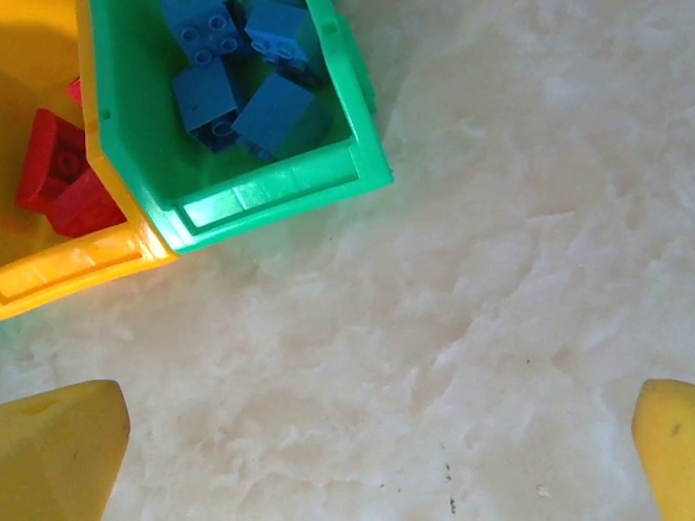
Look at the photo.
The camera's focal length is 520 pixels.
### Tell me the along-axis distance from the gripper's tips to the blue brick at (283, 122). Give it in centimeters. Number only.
19.4

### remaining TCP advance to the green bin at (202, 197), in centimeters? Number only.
16.1

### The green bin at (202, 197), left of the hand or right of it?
left

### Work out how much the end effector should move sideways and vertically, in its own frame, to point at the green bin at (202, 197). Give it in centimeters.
8.6 left, 3.0 down

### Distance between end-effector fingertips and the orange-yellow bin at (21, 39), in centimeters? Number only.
35.2

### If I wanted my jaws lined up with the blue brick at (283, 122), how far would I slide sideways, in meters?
0.049 left

